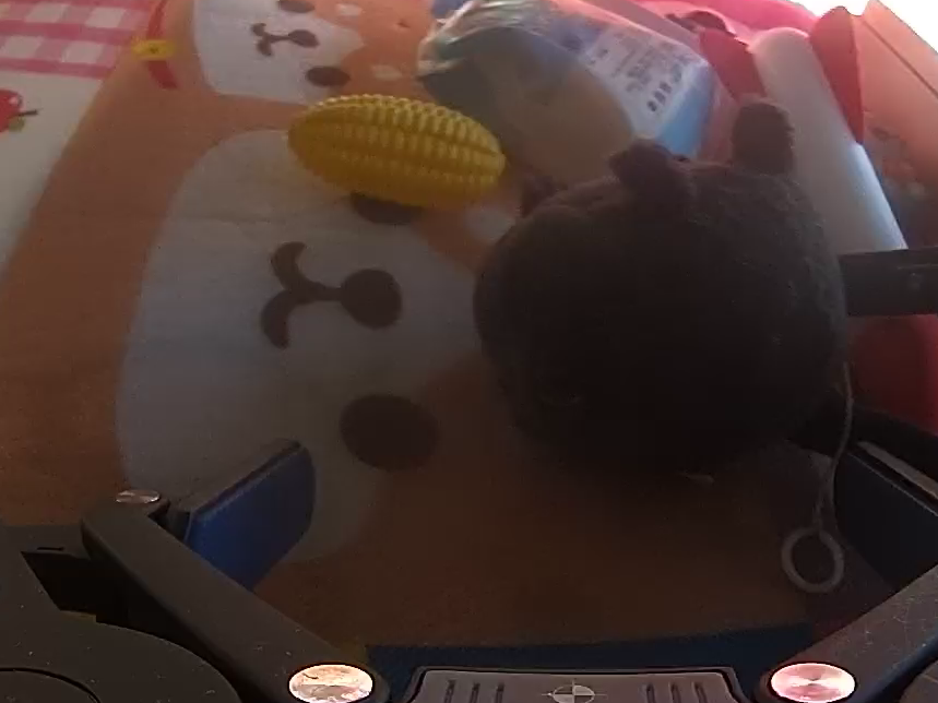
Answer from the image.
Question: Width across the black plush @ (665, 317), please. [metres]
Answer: Roughly 0.080 m.

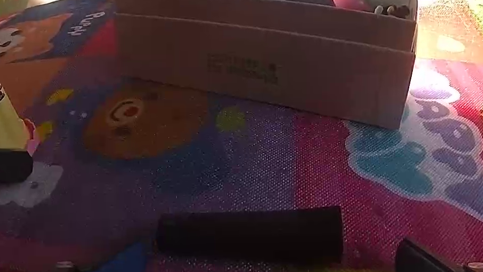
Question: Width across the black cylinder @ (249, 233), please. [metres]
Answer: Roughly 0.021 m.

